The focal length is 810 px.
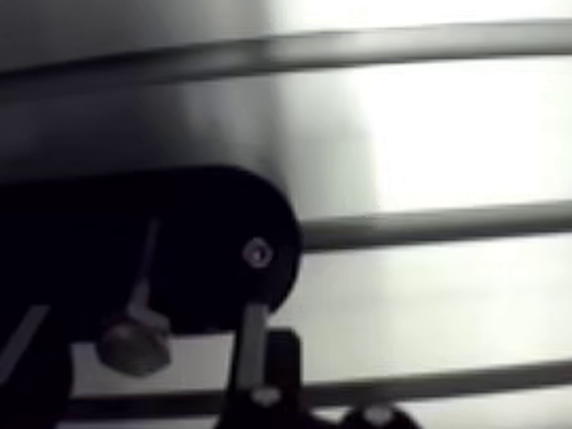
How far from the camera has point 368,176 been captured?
21.4 centimetres

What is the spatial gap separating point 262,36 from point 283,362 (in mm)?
88

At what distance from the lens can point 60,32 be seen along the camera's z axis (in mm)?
204

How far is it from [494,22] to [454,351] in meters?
0.094

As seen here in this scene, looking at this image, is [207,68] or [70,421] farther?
[70,421]

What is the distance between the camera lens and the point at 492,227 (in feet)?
0.728

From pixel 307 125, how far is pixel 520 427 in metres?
0.115

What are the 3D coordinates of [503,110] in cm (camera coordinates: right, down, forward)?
(5.7, -2.8, 20.8)

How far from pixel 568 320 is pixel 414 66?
87 mm

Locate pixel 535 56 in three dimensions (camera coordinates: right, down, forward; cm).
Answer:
(6.6, -4.2, 20.5)

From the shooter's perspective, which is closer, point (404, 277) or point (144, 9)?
point (144, 9)

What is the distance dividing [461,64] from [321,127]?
40 mm

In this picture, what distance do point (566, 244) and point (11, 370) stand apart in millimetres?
152

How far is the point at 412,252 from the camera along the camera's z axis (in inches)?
8.69

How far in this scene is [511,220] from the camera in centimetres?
22.1

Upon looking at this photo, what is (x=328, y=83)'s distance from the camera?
0.679 ft

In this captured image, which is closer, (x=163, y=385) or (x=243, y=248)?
(x=243, y=248)

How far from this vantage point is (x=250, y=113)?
21.0 centimetres

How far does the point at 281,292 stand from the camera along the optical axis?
213mm

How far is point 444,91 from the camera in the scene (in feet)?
0.679

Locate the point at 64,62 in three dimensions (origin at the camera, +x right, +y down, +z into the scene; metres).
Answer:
(-0.058, -0.040, 0.206)
